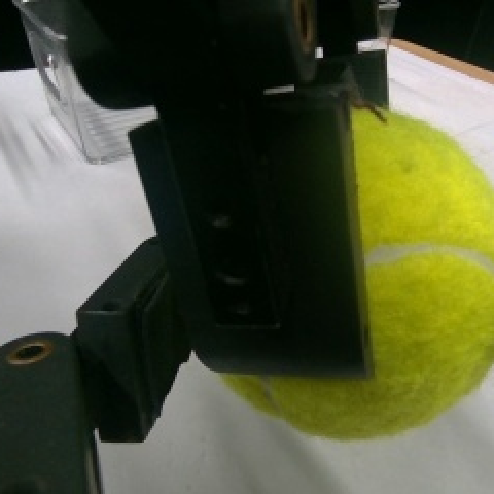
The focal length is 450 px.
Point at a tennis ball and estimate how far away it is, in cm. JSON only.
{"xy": [439, 241], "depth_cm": 6.2}
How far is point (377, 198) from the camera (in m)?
0.062
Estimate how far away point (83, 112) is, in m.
0.261
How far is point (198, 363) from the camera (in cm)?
16.5
